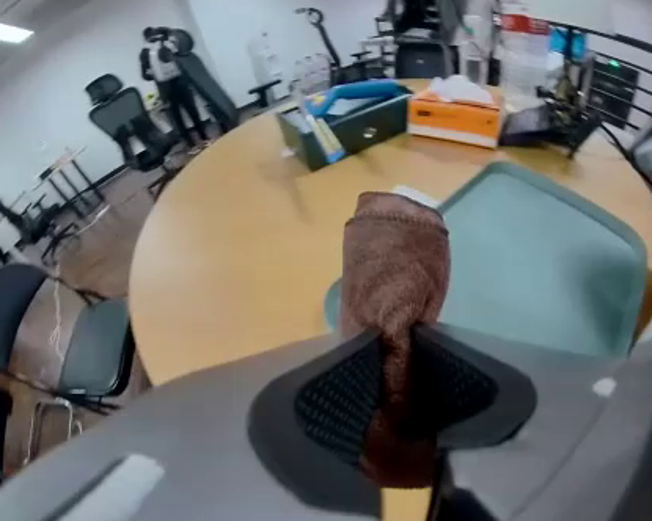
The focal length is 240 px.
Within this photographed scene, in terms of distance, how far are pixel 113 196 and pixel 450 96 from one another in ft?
11.771

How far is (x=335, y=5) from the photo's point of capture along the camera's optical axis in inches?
99.96

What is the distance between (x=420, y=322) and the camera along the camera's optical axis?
0.121 meters

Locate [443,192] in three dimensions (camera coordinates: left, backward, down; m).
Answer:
(-0.162, -0.297, -0.088)

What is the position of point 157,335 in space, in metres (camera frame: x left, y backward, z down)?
(0.196, -0.246, 0.097)

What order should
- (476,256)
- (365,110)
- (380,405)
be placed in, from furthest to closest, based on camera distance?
1. (365,110)
2. (476,256)
3. (380,405)

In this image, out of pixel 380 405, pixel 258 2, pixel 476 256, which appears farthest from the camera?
pixel 258 2

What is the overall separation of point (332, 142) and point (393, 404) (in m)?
0.282

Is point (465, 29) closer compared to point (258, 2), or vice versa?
point (465, 29)

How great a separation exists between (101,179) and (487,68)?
170.55 inches

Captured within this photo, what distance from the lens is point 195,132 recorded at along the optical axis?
2322 mm

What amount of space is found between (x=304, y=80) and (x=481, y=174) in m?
3.978

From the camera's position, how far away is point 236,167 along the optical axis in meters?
0.456

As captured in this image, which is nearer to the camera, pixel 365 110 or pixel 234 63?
pixel 365 110

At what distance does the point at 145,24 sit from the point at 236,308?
411.8 centimetres

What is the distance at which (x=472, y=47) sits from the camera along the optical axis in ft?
1.305

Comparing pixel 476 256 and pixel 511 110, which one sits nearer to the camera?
pixel 476 256

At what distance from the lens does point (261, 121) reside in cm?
61.1

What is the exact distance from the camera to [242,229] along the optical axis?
12.94 inches

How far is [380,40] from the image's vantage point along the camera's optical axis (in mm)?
1704

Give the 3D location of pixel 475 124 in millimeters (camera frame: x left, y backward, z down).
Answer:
(-246, -309, -207)

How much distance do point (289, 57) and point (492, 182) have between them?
4.184m

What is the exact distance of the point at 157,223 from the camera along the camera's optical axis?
1.274 feet
